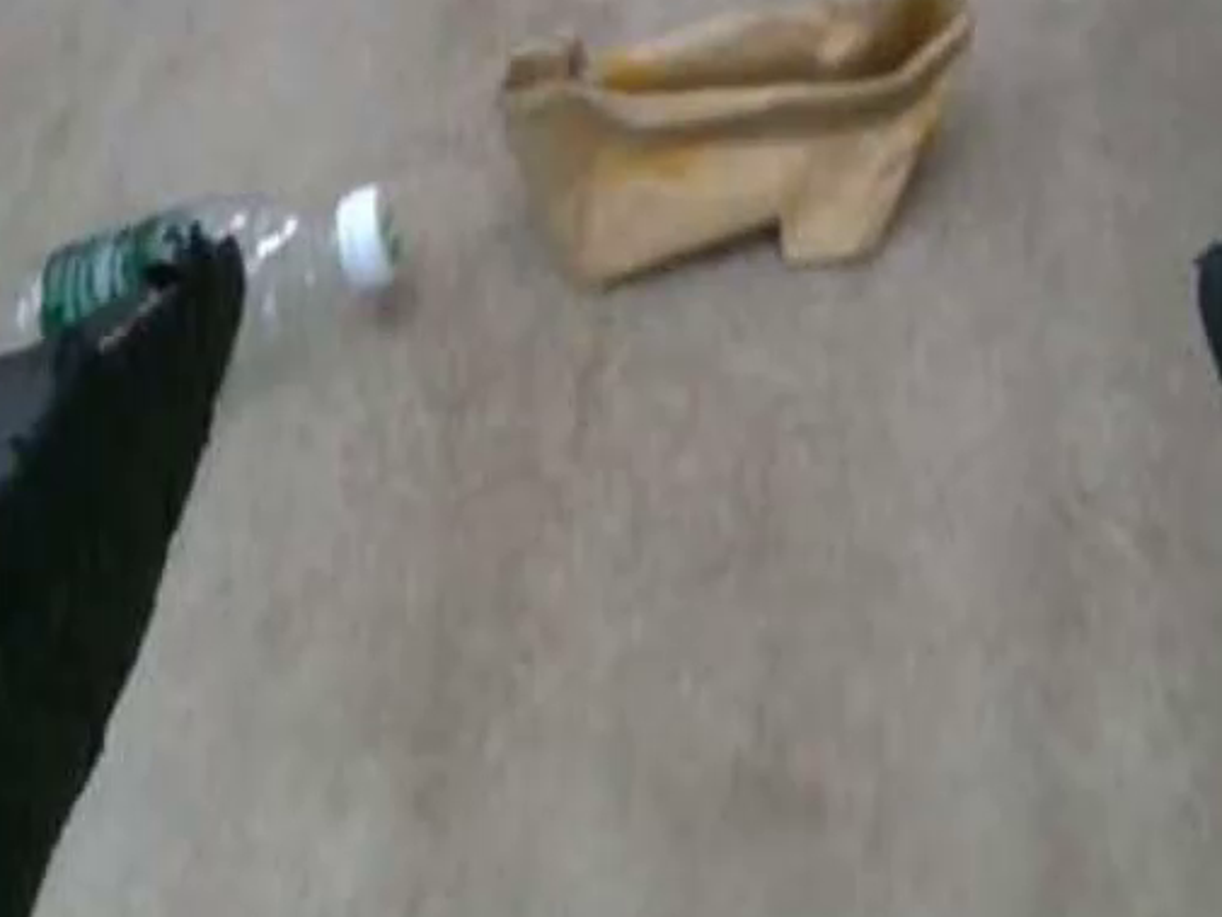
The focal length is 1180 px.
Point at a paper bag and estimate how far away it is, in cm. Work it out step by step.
Location: (744, 124)
Edges: (526, 190), (946, 97)
Size in pixels = √((946 - 526)² + (190 - 97)²) = 430 px
Actual size ≈ 17.1 cm
Depth = focal length × actual size / size in pixels = 1180 × 17.1 / 430 = 46.9 cm
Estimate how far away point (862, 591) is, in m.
0.39
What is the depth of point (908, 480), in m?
0.41
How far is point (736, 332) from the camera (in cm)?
46.7
